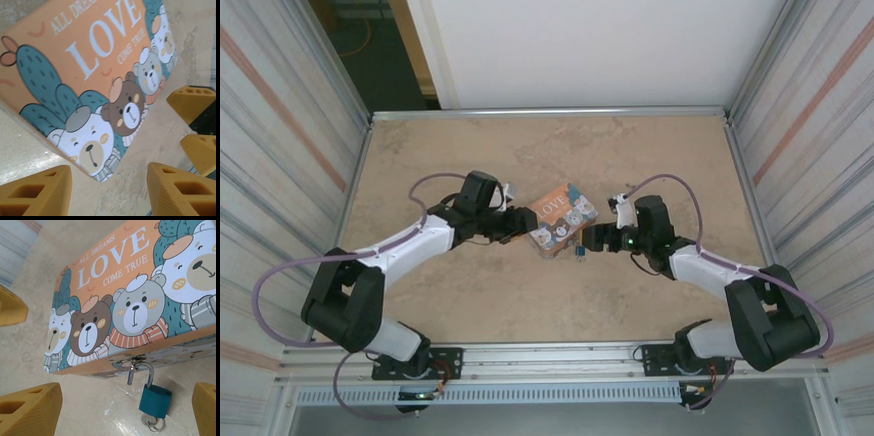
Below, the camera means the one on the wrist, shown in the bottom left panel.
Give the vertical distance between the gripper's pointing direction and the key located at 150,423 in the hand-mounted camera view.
Down 8 centimeters.
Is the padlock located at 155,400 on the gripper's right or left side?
Right.
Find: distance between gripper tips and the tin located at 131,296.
Roughly 7 centimeters.
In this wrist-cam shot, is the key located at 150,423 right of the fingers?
Yes.
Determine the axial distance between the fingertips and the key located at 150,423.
Roughly 4 centimeters.
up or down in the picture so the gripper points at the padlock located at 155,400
Down.
